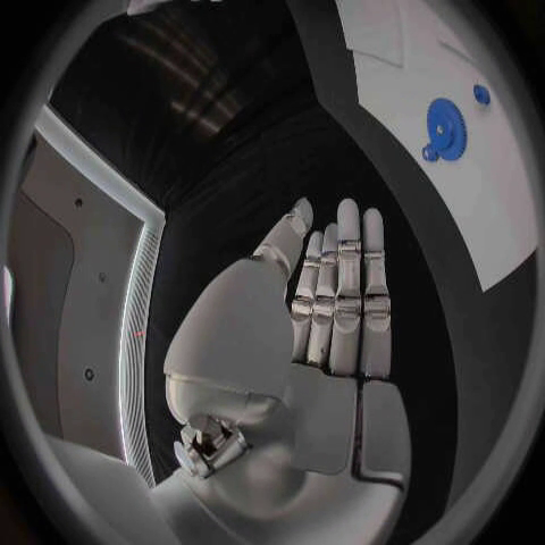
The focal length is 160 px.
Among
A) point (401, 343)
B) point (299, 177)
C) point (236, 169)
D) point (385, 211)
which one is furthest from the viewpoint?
point (236, 169)

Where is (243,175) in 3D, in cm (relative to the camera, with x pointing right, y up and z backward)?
(-19.9, 49.8, -89.8)

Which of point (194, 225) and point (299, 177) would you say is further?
point (194, 225)

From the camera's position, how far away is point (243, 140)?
100.9 centimetres

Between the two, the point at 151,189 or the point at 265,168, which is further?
the point at 151,189

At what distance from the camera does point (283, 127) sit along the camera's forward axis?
0.875 m

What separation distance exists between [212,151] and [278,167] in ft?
2.324

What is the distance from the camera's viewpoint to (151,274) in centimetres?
108.1

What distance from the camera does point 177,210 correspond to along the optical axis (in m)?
1.211

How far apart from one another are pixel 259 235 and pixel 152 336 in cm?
97.7

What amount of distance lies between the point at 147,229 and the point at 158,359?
3.013 feet

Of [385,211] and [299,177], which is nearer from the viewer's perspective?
[385,211]

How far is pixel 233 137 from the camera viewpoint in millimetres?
1044

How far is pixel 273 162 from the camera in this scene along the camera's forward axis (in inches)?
31.85

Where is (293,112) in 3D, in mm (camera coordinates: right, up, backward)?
(131, 925, -889)

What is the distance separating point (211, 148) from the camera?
3.471 ft

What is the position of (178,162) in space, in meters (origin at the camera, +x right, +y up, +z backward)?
(-0.815, 0.754, -1.046)

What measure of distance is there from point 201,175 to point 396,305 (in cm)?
151.1

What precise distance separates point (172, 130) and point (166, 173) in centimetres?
35.0

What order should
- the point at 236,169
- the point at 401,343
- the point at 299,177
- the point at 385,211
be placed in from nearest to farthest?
the point at 401,343 < the point at 385,211 < the point at 299,177 < the point at 236,169

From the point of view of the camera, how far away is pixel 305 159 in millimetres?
712

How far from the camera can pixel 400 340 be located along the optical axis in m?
0.353

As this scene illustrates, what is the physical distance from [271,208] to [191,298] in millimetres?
585
